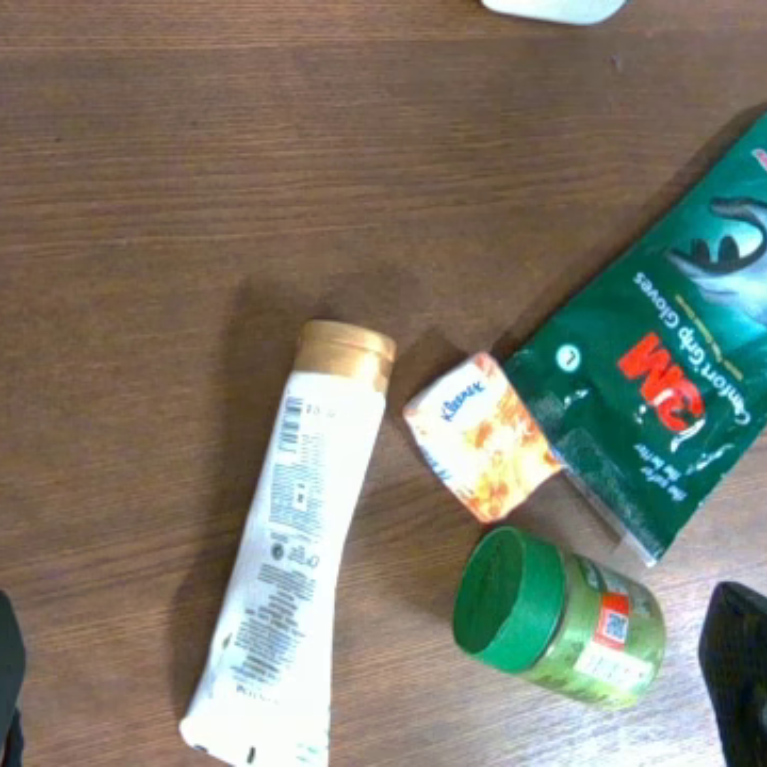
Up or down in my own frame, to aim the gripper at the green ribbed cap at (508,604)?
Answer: Down
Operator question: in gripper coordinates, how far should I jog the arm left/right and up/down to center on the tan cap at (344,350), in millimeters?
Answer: Left by 10 mm, down by 55 mm
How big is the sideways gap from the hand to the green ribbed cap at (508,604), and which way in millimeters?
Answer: Right by 66 mm
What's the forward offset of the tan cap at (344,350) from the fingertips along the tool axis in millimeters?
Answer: 226 mm
